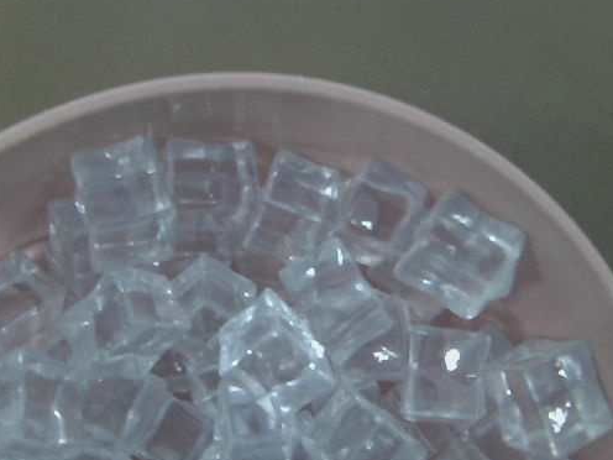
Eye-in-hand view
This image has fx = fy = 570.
What does the ice near 460,260 measure across? Measure in inches.

1.1

Find the depth of the ice near 460,260. Measure in inches.

6.1

